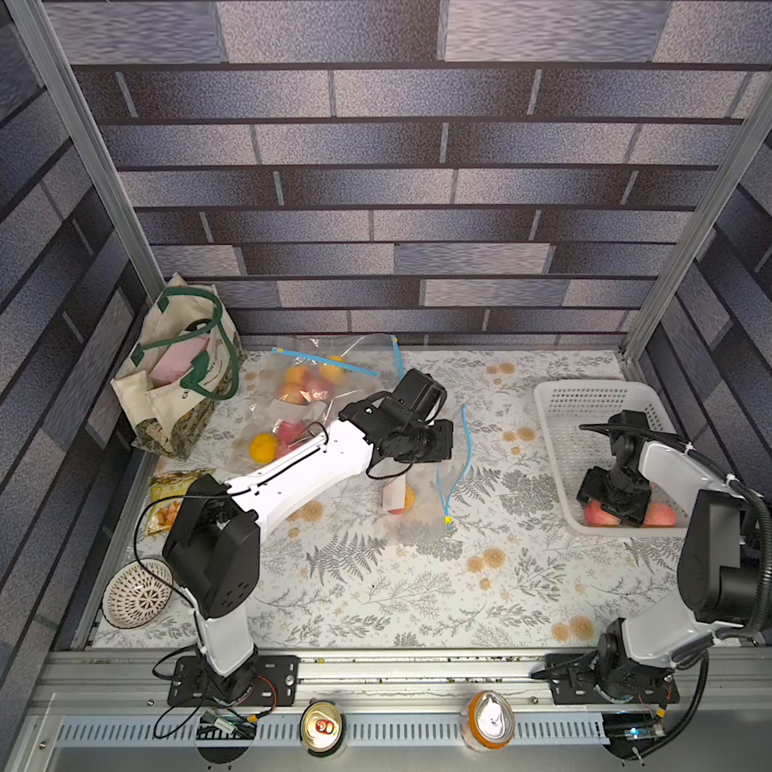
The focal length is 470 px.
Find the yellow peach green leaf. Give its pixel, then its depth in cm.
(331, 371), 110.1 cm
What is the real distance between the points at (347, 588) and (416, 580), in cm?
12.8
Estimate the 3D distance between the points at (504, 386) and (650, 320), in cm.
40.9
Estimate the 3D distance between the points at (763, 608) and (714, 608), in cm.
5.4
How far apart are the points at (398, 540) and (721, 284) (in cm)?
82.8
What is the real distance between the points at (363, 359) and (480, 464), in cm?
41.2
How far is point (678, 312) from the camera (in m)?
1.088
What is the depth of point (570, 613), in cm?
82.4
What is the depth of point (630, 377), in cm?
122.7
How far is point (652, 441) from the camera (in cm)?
66.4
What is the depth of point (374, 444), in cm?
58.2
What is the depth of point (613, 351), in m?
1.241
